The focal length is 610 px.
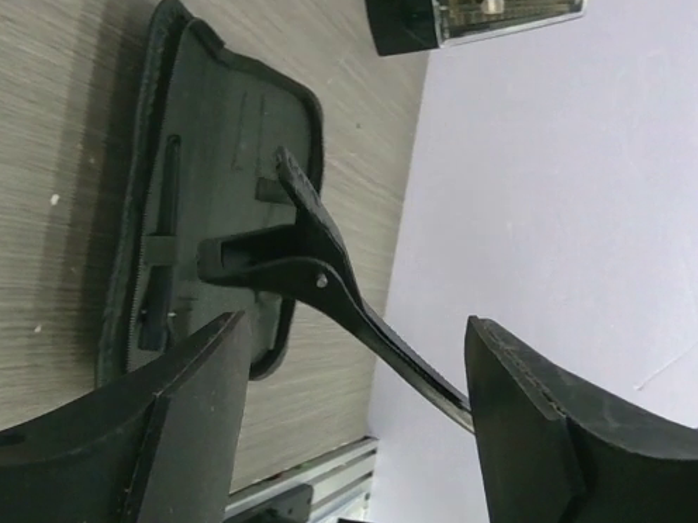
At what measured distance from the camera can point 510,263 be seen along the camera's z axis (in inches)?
29.51

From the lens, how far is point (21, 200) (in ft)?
0.90

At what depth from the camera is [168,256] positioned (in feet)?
1.09

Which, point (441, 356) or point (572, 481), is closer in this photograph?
point (572, 481)

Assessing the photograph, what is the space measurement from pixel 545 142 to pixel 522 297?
0.20 metres

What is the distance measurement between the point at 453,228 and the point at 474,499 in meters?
0.34

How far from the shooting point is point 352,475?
0.73m

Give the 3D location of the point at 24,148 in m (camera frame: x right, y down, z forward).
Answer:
(-0.144, -0.051, 0.273)

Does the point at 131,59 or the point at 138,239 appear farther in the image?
the point at 131,59

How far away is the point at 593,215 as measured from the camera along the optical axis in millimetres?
722

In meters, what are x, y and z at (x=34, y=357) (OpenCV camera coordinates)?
(-0.150, 0.046, 0.293)

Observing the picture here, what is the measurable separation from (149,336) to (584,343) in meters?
0.55

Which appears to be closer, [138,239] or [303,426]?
[138,239]

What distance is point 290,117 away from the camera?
0.43 meters

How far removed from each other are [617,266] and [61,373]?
609 mm

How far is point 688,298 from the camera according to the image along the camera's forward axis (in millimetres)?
673

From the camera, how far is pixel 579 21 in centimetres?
75.6
